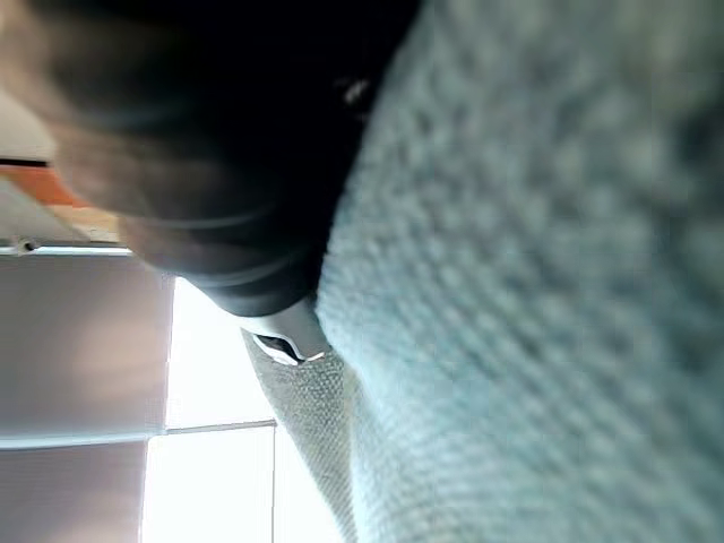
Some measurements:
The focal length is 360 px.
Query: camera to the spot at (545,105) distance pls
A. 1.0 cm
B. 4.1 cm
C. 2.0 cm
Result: B
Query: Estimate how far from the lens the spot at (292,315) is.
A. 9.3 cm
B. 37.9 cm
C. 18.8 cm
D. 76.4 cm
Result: A
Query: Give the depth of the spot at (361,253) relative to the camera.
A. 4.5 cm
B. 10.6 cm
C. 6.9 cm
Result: C
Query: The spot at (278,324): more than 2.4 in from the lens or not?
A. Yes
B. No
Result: A
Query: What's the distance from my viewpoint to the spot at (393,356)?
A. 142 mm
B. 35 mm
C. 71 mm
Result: C
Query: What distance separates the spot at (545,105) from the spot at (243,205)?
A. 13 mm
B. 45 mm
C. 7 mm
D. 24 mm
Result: B
